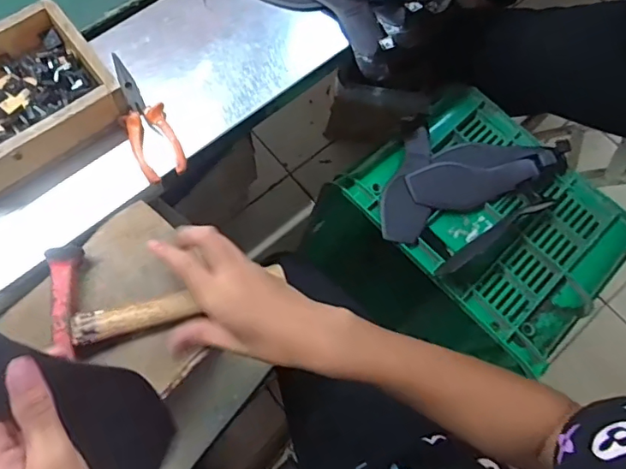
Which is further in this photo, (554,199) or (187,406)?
(554,199)

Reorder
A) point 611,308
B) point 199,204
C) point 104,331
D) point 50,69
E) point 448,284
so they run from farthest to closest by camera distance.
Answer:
1. point 611,308
2. point 199,204
3. point 448,284
4. point 50,69
5. point 104,331

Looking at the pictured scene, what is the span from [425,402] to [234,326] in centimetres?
16.8

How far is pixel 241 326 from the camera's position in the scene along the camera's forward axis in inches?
17.07

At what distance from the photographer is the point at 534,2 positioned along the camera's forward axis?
6.824ft

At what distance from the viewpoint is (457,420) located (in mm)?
456

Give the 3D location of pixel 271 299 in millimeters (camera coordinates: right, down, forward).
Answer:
(-36, 54, 443)

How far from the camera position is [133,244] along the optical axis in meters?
0.488

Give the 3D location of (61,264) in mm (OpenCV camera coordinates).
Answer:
(-224, 27, 451)

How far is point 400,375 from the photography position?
44.8 cm

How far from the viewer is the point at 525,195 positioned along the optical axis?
844 mm

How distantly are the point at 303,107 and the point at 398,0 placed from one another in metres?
0.897

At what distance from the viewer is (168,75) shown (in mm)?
586

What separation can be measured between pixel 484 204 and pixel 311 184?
67.5cm

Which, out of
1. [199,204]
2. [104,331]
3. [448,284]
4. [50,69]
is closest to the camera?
[104,331]

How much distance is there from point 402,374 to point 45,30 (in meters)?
0.506

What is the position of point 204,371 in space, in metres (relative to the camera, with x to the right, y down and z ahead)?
(-0.126, 0.157, 0.608)

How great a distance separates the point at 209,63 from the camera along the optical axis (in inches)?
23.61

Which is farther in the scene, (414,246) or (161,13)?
(414,246)

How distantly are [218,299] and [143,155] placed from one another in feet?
0.681

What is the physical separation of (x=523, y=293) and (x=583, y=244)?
13.5 cm

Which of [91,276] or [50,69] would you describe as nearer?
[91,276]

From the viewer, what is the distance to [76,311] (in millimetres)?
451
